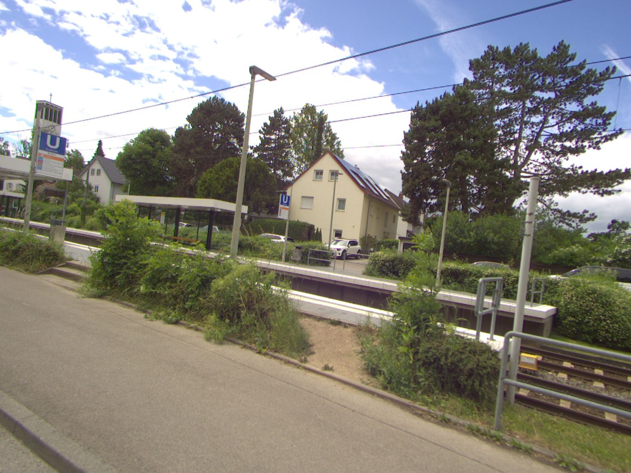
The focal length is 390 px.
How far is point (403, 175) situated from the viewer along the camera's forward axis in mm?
37242

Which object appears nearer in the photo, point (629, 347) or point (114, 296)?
point (114, 296)

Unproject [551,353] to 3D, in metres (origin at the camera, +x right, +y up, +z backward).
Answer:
(6.25, -2.99, -10.20)

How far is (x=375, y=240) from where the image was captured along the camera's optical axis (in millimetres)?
37016

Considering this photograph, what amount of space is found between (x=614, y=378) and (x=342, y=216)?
1186 inches

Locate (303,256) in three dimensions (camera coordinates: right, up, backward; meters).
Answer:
(-0.63, -1.02, -20.68)

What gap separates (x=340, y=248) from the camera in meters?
31.6

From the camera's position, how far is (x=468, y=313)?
1285 cm

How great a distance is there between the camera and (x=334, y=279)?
50.2 feet

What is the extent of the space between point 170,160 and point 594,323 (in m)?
44.0

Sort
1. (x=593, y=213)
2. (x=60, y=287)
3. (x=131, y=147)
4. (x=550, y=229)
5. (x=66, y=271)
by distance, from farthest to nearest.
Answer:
(x=131, y=147)
(x=593, y=213)
(x=550, y=229)
(x=66, y=271)
(x=60, y=287)

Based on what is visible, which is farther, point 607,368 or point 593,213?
point 593,213

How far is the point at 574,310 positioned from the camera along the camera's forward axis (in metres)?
12.5

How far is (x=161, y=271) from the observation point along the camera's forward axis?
268 inches

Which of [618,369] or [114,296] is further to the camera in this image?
[618,369]

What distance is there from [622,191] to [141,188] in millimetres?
51057

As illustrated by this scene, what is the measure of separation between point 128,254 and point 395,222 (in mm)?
41713

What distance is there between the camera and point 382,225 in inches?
1677

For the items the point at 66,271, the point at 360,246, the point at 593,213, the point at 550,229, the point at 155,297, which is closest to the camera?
the point at 155,297

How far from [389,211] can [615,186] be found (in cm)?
2091

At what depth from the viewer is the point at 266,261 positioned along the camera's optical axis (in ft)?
65.2

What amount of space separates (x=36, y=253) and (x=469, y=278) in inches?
565

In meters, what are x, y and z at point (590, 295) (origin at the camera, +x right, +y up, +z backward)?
(8.68, -1.80, -12.22)
